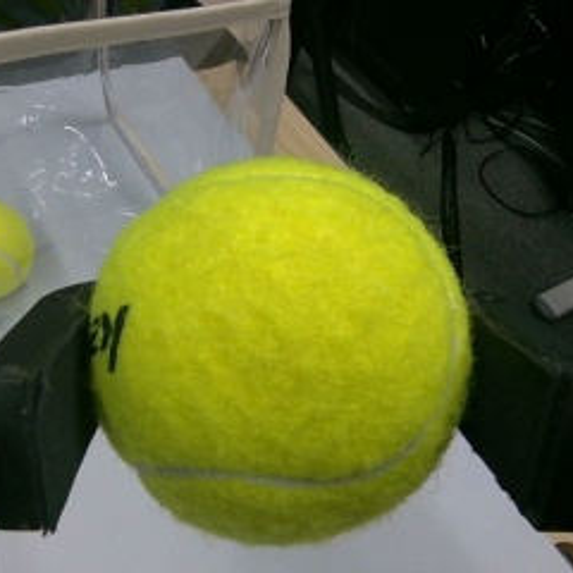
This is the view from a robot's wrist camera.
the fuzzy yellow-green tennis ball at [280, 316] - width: 0.060 meters
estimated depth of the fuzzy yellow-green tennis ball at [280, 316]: 0.071 meters
